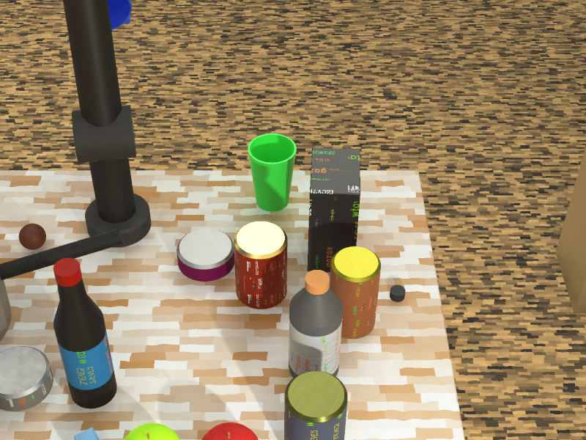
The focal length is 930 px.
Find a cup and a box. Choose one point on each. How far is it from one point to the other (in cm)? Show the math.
Cup: at (272, 174), depth ≈ 141.3 cm
Box: at (332, 204), depth ≈ 128.6 cm
Difference in the image plane ≈ 9.9 cm
Depth difference = 141.3 - 128.6 = 12.7 cm
Total distance = √(difference in the image plane² + depth difference²) = √(9.9² + 12.7²) = 16.1 cm
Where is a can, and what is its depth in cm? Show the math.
Pixel: (315, 407)
Opposite edges: (284, 405), (346, 405)
Span in pixels = 346 - 284 = 62 px
Actual span ≈ 7.2 cm
Distance from the camera = focal length · actual span / span in pixels = 930 · 7.2 / 62 = 108.0 cm
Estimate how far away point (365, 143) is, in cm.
301.1
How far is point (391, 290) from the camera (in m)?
1.338
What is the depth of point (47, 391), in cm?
120.6
